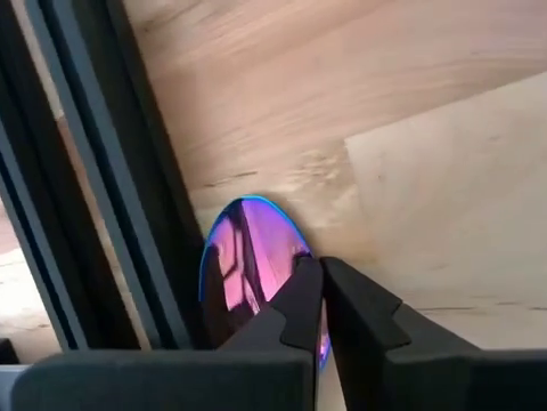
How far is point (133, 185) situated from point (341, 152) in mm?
62

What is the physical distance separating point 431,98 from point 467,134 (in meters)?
0.011

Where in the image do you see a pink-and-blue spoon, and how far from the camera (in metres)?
[247,251], 0.114 metres

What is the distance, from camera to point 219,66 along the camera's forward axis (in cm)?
10.6

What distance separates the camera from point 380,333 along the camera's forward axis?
6.1 centimetres

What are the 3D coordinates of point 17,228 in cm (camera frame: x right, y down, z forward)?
(-10.3, 0.9, 15.2)

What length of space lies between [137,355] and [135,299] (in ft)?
0.322

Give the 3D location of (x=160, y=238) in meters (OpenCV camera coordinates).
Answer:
(-0.035, 0.010, 0.116)

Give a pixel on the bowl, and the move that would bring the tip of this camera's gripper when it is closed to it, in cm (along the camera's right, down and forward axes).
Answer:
(271, 248), offset (-1.5, -0.7, 0.1)

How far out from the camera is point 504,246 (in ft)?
0.266

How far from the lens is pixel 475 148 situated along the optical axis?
7.9 cm

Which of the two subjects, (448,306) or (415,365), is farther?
(448,306)

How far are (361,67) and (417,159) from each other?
2.5 cm

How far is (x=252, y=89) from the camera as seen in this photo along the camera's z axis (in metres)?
0.102

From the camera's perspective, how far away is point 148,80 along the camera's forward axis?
0.119 metres

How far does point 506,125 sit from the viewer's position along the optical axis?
76mm

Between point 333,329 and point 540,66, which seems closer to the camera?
point 540,66

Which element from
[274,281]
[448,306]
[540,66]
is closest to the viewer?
[540,66]

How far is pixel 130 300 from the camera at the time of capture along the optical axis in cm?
15.1
